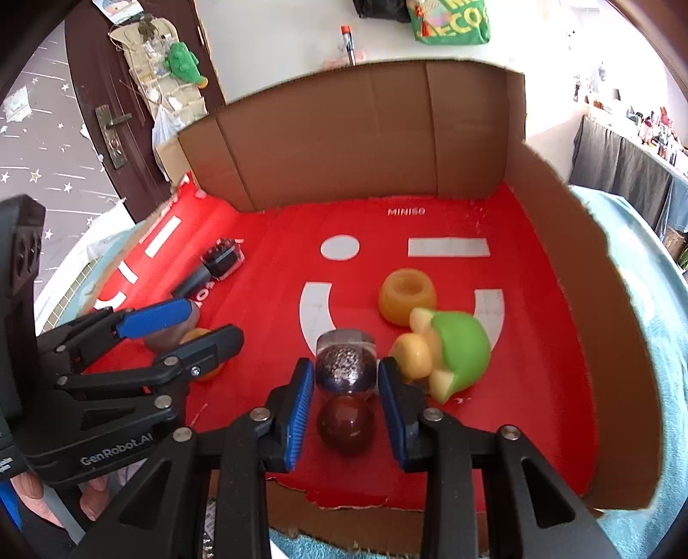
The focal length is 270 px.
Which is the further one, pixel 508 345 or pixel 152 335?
pixel 152 335

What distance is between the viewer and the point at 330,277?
0.638 ft

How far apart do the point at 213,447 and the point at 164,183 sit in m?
1.093

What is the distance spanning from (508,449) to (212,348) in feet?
0.430

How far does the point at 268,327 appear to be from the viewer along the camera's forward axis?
173mm

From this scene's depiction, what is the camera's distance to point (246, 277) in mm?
215

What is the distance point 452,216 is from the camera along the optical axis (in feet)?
0.710

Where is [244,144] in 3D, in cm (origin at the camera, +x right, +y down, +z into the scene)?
(-10.7, -16.3, 23.0)

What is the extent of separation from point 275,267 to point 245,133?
0.151 metres

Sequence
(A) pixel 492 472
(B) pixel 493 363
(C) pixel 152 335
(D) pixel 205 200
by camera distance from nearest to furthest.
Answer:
(A) pixel 492 472 < (B) pixel 493 363 < (C) pixel 152 335 < (D) pixel 205 200

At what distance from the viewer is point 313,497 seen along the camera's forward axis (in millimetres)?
90

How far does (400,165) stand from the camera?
221 mm

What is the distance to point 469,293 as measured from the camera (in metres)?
0.162

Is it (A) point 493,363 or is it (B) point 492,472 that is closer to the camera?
(B) point 492,472

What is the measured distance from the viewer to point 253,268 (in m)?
0.221

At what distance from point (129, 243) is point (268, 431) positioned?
248 millimetres

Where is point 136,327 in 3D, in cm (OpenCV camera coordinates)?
(-13.9, 1.9, 13.5)
